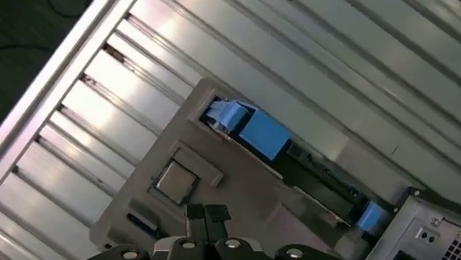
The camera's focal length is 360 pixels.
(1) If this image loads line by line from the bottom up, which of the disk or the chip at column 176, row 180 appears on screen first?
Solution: the chip
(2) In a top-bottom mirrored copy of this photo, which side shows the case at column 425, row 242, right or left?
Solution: right
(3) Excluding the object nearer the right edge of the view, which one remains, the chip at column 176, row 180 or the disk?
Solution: the chip
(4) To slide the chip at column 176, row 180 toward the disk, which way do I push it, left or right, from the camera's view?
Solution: right
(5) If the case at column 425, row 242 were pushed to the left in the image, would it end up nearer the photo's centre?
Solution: yes
